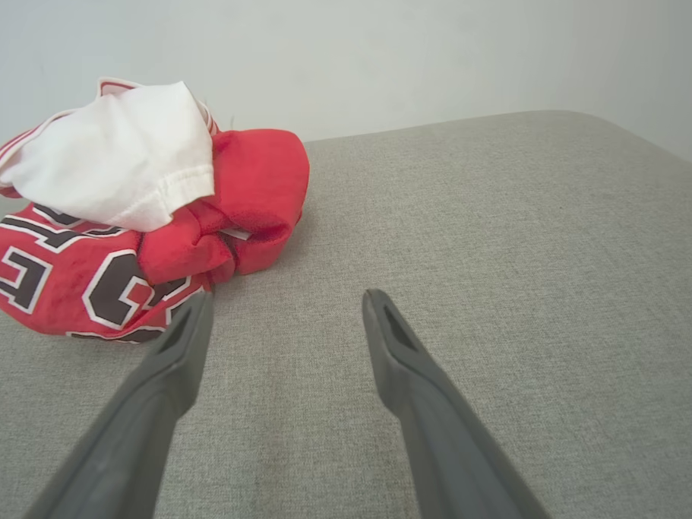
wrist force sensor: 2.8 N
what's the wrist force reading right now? 2.8 N
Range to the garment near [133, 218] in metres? The garment near [133, 218] sits 0.193 m from the camera.
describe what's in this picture A crumpled red and white garment with dark, white-outlined lettering lies at the left of a grey fabric-like surface against a pale wall, with two open gripper fingers in the foreground.
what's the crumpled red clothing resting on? It's resting on a grey, fabric-textured surface.
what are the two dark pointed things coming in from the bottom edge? They're the two fingers of the gripper.
